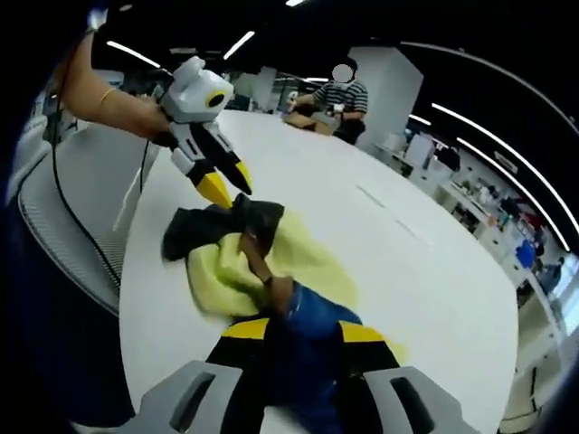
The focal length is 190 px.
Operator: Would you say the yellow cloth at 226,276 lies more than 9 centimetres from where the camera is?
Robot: yes
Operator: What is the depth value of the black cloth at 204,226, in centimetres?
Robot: 21.4 centimetres
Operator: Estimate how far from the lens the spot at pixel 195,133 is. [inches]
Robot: 8.0 inches
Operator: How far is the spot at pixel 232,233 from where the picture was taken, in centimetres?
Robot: 22.0 centimetres
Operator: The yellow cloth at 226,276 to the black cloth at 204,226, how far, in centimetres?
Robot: 7.4 centimetres
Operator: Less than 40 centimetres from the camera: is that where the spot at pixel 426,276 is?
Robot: yes
